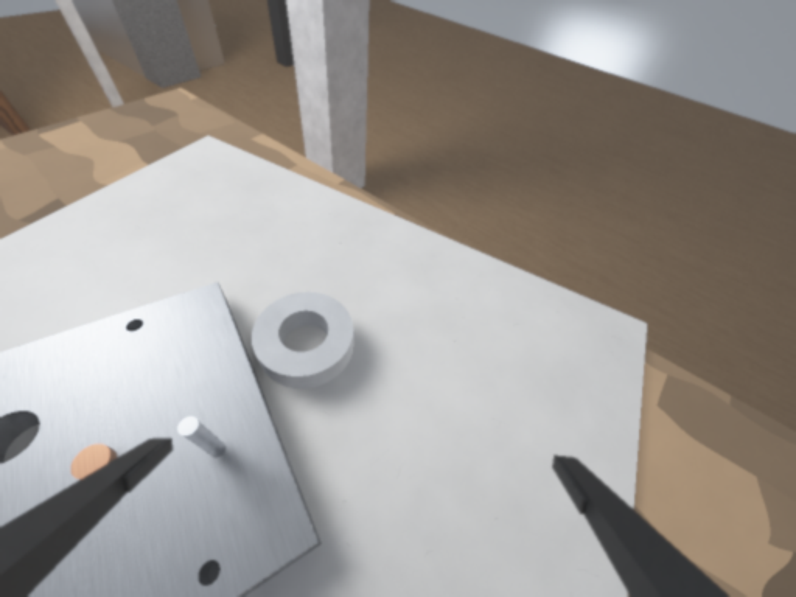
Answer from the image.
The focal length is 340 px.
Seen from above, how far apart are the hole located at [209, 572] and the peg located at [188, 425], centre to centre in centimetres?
5.1
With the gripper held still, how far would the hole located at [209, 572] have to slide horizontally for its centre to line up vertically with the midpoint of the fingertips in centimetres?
6.8
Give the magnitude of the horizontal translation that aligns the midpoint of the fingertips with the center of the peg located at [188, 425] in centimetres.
7.6
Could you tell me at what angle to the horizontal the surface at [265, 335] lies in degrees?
0
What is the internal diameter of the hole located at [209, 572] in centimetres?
0.9
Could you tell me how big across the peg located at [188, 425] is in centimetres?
0.8
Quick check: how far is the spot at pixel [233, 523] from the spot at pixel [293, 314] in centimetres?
11.9
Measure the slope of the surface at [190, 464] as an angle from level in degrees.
0
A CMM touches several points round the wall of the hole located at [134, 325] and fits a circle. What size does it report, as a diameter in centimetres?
1.0
